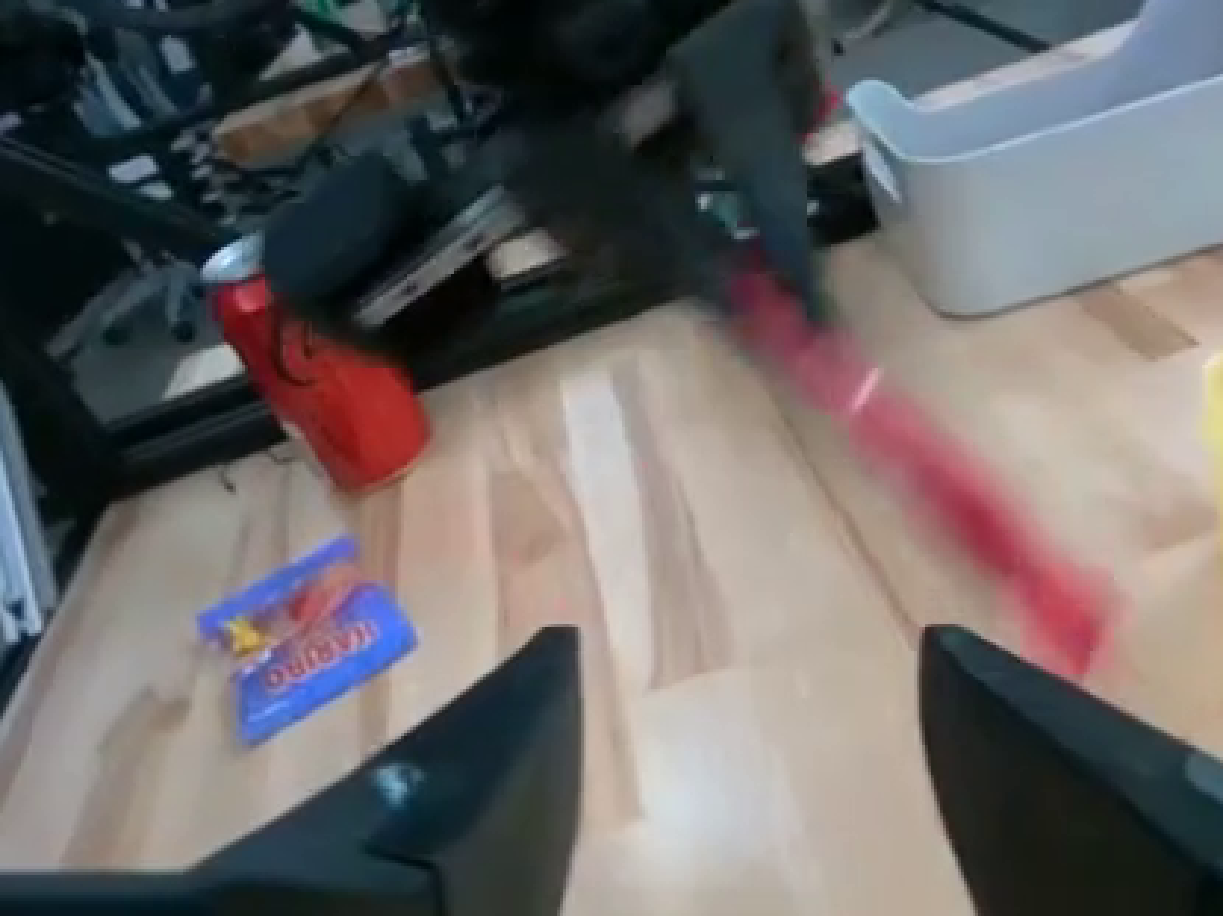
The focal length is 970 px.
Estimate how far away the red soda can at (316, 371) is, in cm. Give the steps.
Actual size: about 12.6 cm
Edges: (210, 257), (405, 467)
Size in the image = sqrt((405 - 210)^2 + (467 - 257)^2) = 287 px
Distance = focal length * actual size / size in the image = 970 * 12.6 / 287 = 42.6 cm
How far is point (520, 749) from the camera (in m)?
0.075
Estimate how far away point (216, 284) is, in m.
0.418
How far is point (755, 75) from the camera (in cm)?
19.1
